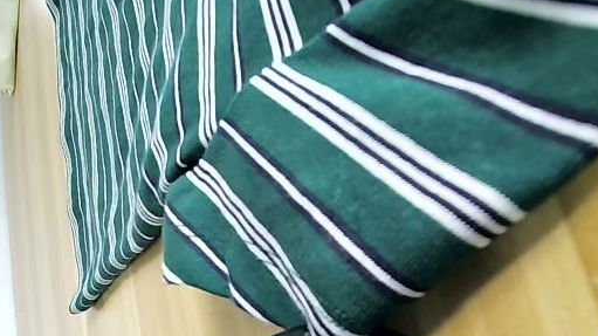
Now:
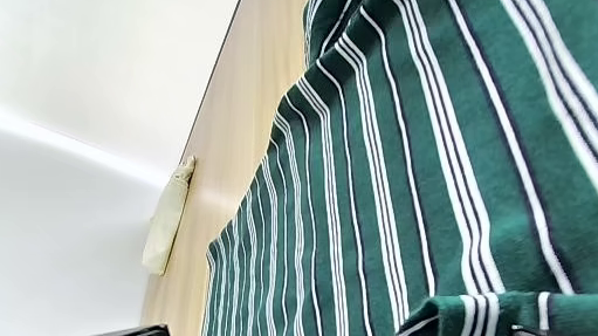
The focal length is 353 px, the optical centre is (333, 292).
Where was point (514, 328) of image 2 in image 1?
moved
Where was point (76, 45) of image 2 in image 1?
out of view
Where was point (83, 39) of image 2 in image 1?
out of view
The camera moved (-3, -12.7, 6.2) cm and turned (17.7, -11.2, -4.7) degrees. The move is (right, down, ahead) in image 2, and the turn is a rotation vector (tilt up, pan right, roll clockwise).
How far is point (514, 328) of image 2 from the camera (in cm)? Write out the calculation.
In image 1: it moved, so can't triangulate
Estimated depth ≈ 8.9 cm
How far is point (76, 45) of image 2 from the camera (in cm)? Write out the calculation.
In image 1: out of view, so can't triangulate
Estimated depth ≈ 59.1 cm
